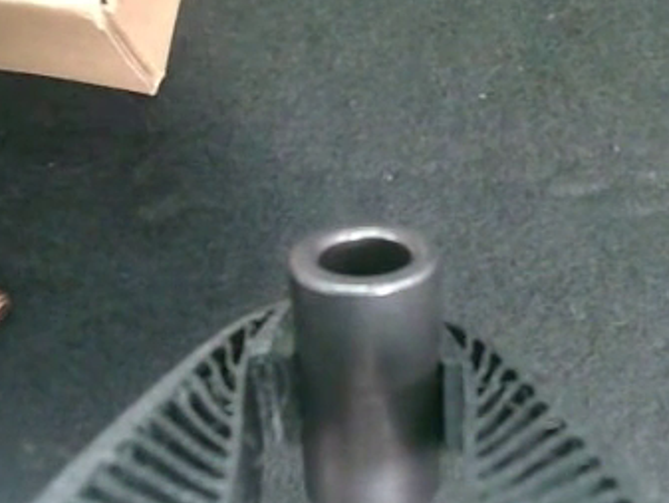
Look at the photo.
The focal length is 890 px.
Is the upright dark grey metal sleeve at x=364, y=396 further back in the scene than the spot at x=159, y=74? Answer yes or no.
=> No.
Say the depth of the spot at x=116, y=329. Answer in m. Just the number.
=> 0.200
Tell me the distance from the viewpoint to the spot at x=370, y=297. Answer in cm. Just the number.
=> 10.7
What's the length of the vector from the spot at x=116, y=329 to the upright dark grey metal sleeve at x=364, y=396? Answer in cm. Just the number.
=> 9.9
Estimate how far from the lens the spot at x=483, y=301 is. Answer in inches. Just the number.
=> 7.7
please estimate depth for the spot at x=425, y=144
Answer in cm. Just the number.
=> 20.2
